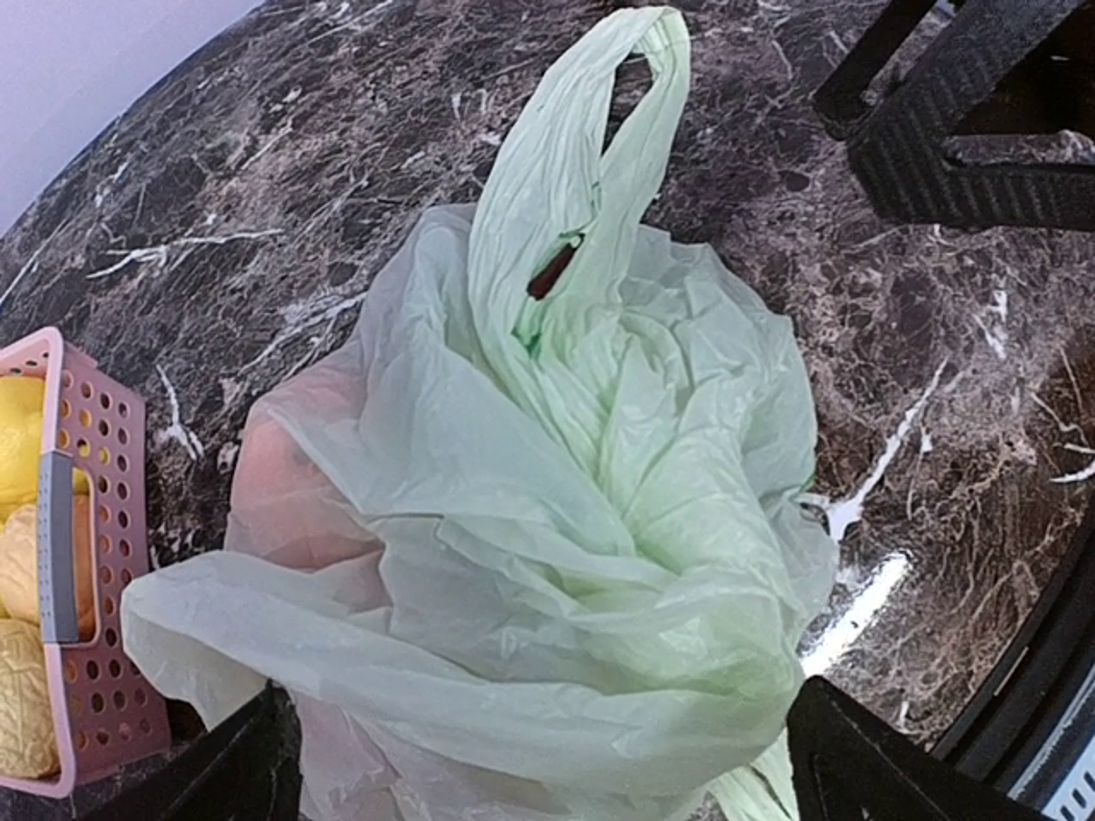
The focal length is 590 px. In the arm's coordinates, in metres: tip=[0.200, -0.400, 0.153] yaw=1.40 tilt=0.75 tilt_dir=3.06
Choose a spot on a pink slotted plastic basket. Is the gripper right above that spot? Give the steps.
Pink slotted plastic basket: pixel (108, 714)
Going straight down, the gripper lands at: (549, 717)
Error right in the image ≈ -0.198 m
Error up in the image ≈ -0.040 m
Image right, in the arm's axes = (cos(yaw), sin(yaw)) = (cos(1.40), sin(1.40)) = (0.170, 0.985)
Image up, in the arm's axes = (-sin(yaw), cos(yaw)) = (-0.985, 0.170)
Move = error right × image right + error up × image up = -0.198 × (0.170, 0.985) + (-0.040) × (-0.985, 0.170) = (0.006, -0.202) m
Goal = tip + move = (0.200, -0.400) + (0.006, -0.202) = (0.206, -0.602) m
Length of the move = √(0.006² + (-0.202)²) = 0.202 m
Lined up (within 0.02 m)? 0.202 ≥ 0.02, so no
